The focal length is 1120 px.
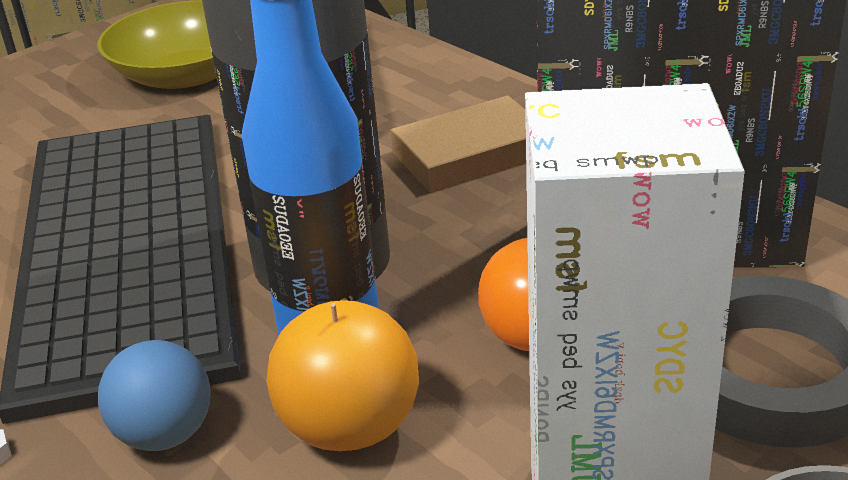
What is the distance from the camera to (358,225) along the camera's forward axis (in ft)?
1.95

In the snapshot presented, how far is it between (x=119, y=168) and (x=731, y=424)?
0.46 m

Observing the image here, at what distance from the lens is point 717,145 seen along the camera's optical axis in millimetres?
395

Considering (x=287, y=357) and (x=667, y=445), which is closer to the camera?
(x=667, y=445)

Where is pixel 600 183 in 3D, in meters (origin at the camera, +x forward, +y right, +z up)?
(0.386, 0.061, 0.019)

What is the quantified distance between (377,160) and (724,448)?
256mm

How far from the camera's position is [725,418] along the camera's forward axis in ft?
1.85

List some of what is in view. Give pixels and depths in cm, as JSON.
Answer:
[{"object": "bowl", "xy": [161, 46], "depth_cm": 98.0}]

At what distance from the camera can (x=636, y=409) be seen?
1.465 feet

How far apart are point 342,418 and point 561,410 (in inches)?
5.16

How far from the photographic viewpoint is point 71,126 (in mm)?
889

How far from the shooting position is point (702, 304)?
16.35 inches

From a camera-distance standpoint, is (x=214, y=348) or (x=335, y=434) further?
(x=214, y=348)

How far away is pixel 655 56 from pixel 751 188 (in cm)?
10.4

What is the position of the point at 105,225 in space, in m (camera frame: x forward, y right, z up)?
(0.738, -0.210, 0.010)

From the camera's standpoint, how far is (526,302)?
0.59 m

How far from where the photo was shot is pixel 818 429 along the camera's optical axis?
55.2 cm

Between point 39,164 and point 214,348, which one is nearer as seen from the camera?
point 214,348
